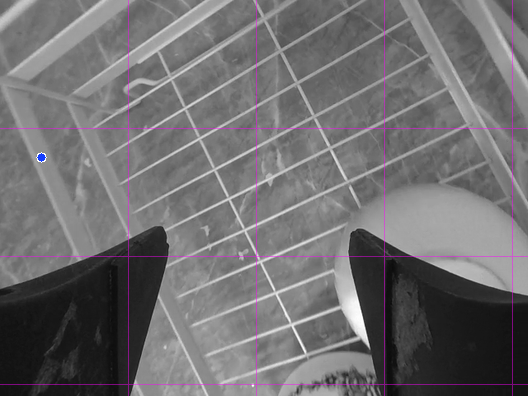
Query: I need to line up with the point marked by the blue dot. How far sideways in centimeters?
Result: 15.0 left
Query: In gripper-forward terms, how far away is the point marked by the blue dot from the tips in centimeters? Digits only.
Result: 7.3
